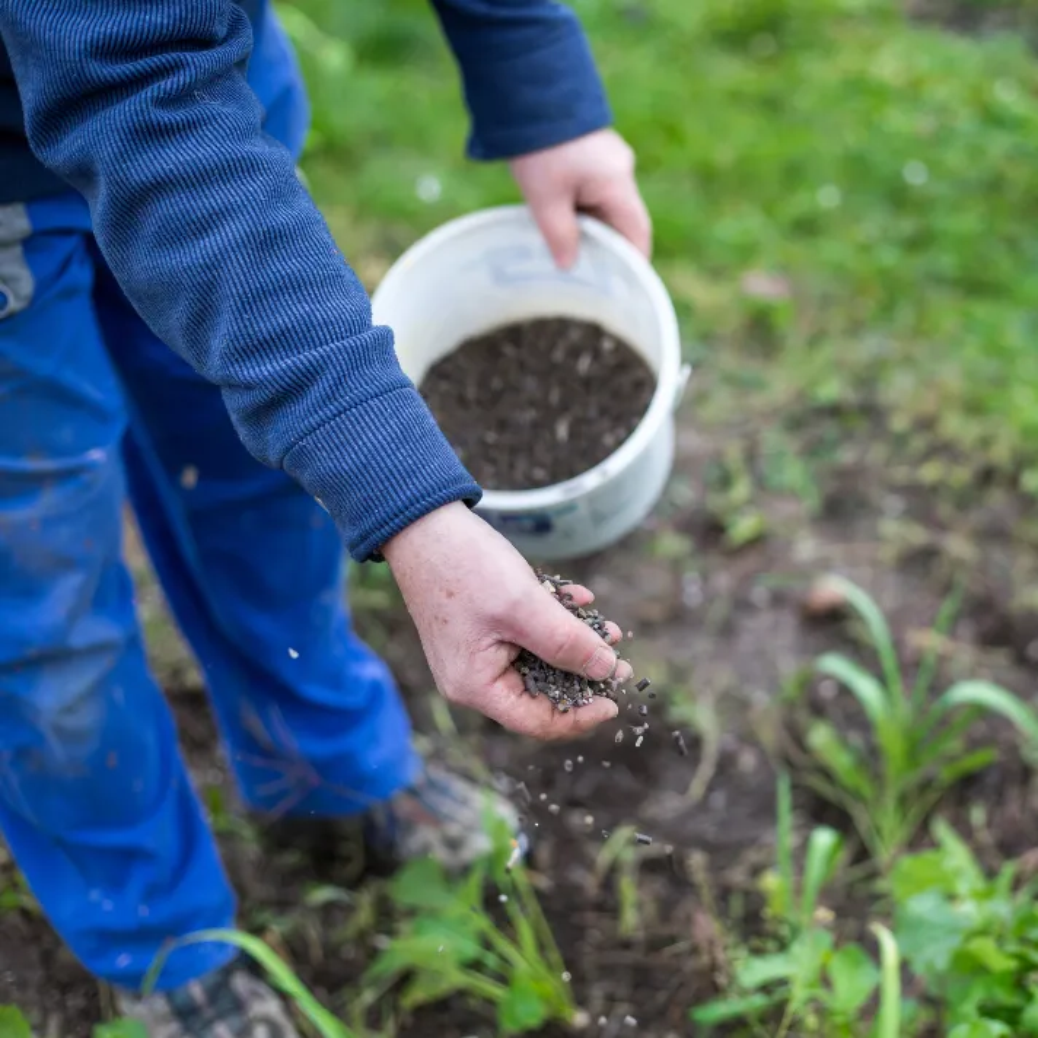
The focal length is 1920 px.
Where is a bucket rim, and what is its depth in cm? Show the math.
Location: (664, 373)
Edge pixels: (503, 207), (626, 467)
Span in pixels = √((626 - 503)² + (467 - 207)²) = 288 px
Real span ≈ 20.6 cm
Distance = focal length · real span / span in pixels = 1920 · 20.6 / 288 = 137.3 cm
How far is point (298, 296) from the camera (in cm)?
110.0
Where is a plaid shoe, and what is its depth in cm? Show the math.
Location: (213, 1009)
Edge pixels: (118, 1008), (286, 1009)
Span in pixels = √((286 - 118)² + (1009 - 1008)²) = 168 px
Real span ≈ 12.5 cm
Distance = focal length · real span / span in pixels = 1920 · 12.5 / 168 = 142.9 cm
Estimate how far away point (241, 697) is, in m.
1.517
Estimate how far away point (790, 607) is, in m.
1.802
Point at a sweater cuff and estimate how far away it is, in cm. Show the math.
Location: (381, 470)
Edge pixels: (296, 480), (459, 461)
Span in pixels = √((459 - 296)² + (480 - 461)²) = 164 px
Real span ≈ 9.3 cm
Distance = focal length · real span / span in pixels = 1920 · 9.3 / 164 = 108.9 cm
